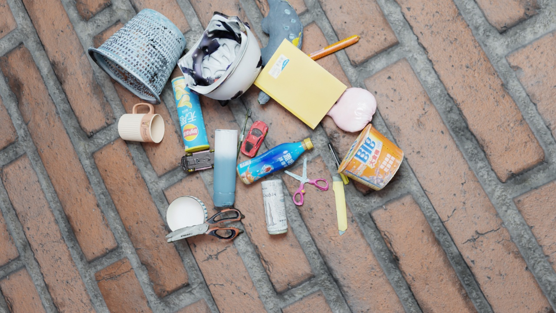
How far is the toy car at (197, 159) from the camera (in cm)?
115.7
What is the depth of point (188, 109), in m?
1.112
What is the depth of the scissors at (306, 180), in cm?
110.7
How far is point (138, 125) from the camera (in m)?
1.129
